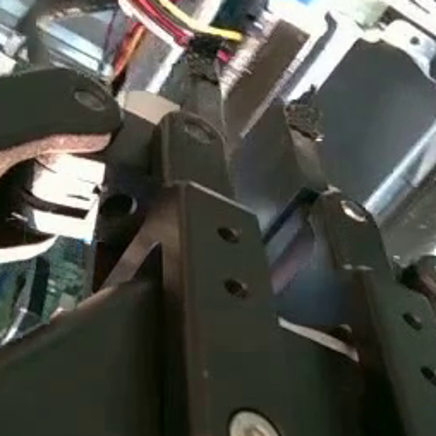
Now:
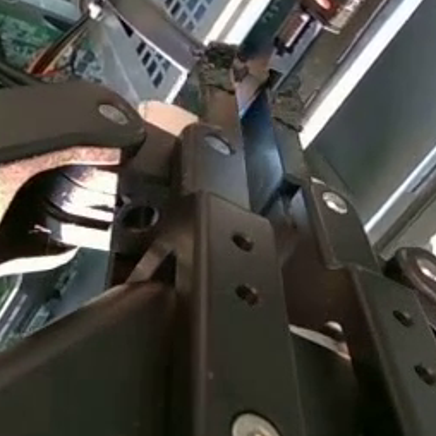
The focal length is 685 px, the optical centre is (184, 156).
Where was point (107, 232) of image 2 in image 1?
moved
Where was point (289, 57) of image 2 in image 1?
hidden
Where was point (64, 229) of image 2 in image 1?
moved
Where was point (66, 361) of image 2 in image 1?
on the gripper
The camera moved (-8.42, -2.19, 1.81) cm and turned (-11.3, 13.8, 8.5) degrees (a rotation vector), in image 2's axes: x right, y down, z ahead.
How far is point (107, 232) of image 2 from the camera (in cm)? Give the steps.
Same point in image 1: it moved, so can't triangulate
Depth ≈ 11.1 cm
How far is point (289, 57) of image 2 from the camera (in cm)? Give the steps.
Same point in image 1: hidden, so can't triangulate
Depth ≈ 19.3 cm
